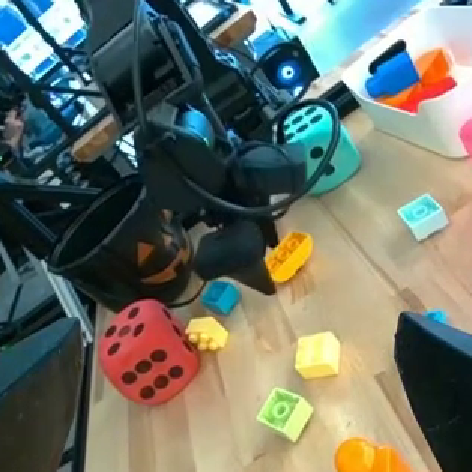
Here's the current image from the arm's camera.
- will need to grip the green die at (284,415), how wide is it
- Somewhere near 3.7 cm.
- Do you know how wide the red block at (148,352) is?
- My estimate is 9.2 cm.
- what is distance of the red block at (148,352) to the camera
- The red block at (148,352) sits about 49.0 cm away.
- What depth would a depth sensor at the camera report for the green die at (284,415)?
- It's about 39.2 cm away.
